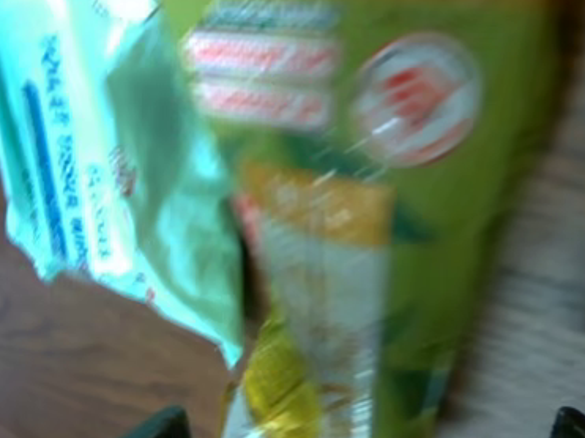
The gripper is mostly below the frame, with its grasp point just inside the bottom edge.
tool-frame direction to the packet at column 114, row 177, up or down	up
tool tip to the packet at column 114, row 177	8 centimeters
